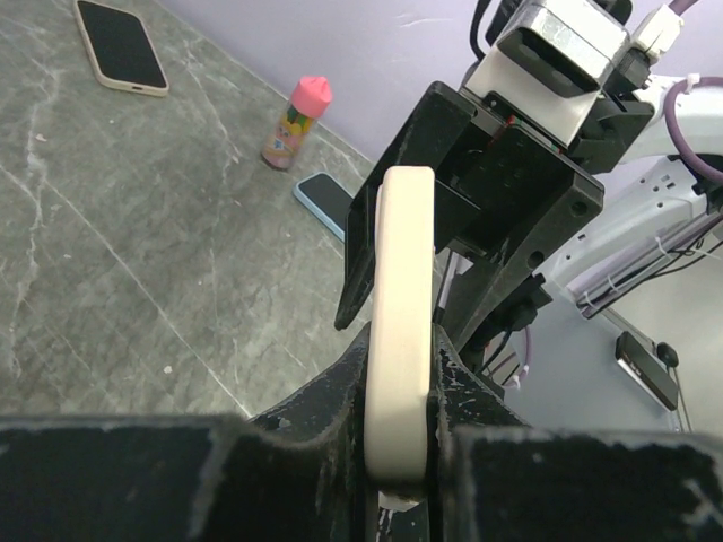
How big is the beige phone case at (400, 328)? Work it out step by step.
True span ≈ 6.8 cm
Edges: (393, 484), (408, 167)
Span in pixels = sqrt((408 - 393)^2 + (484 - 167)^2) = 317 px
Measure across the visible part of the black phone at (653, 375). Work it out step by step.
True span ≈ 16.0 cm
Edges: (617, 339), (677, 399)
Span in pixels = sqrt((677 - 617)^2 + (399 - 339)^2) = 85 px
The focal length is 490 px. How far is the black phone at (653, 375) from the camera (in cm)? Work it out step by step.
Depth = focal length * true span / span in pixels = 490 * 16.0 / 85 = 92.2 cm
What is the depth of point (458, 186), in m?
0.26
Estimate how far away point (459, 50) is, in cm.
72.1
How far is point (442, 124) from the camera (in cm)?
21.7
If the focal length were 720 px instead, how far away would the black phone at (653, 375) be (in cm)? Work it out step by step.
Depth = focal length * true span / span in pixels = 720 * 16.0 / 85 = 135.5 cm
